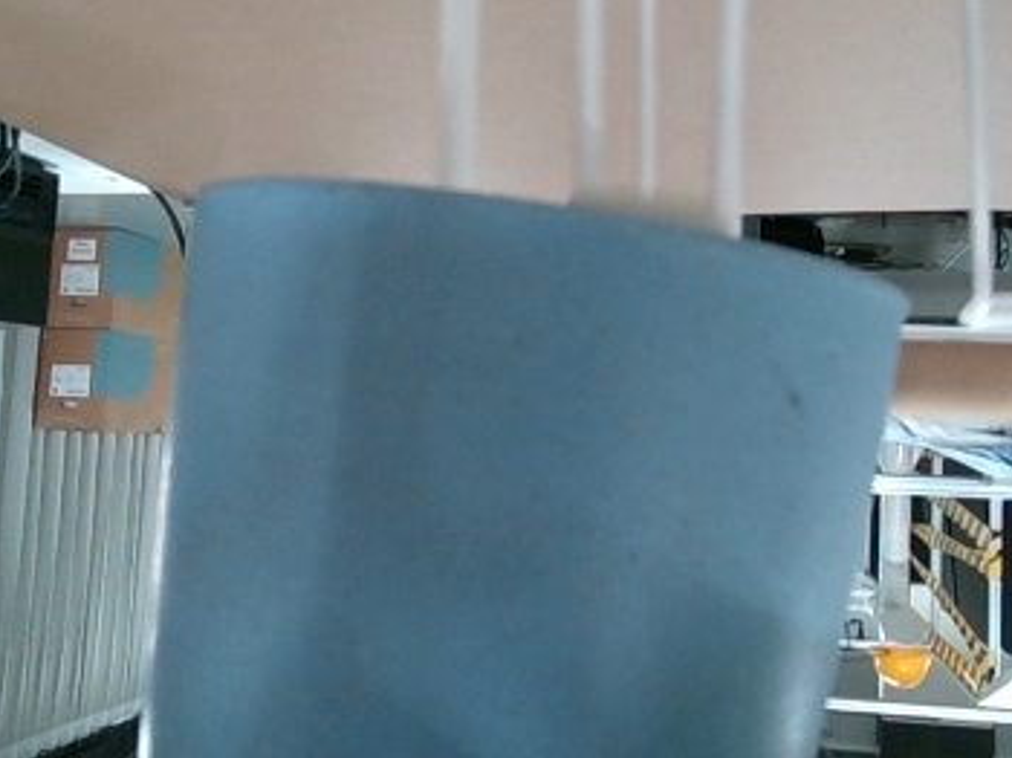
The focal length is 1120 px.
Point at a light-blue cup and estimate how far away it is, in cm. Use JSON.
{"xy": [521, 473], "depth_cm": 11.1}
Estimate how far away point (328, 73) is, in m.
0.57
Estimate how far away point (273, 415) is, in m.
0.12
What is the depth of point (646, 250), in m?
0.11
